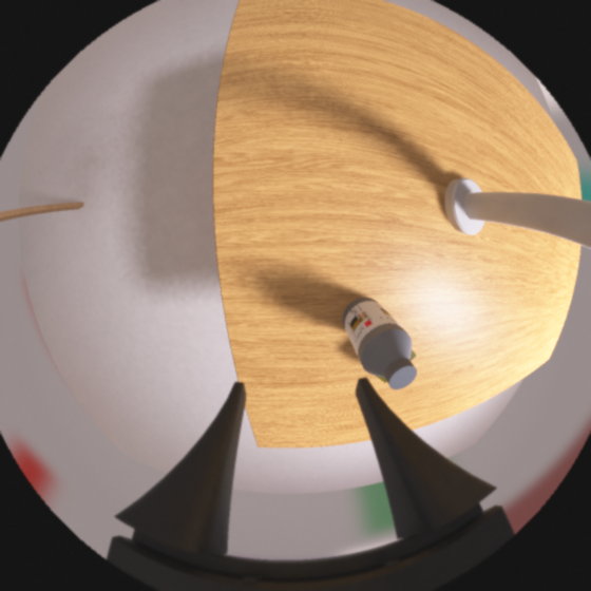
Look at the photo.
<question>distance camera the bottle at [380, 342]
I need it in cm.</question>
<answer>18.2 cm or so.</answer>
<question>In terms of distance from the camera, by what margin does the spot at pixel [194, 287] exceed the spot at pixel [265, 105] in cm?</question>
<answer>The spot at pixel [194, 287] is 100.7 cm farther back.</answer>
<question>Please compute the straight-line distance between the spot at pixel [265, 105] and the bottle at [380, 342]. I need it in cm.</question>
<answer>I'd say 31.8 cm.</answer>
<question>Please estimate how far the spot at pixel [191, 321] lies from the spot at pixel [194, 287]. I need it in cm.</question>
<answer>25.6 cm</answer>
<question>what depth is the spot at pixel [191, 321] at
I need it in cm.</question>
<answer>126.8 cm.</answer>
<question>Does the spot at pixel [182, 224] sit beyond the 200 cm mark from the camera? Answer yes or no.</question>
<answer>No</answer>
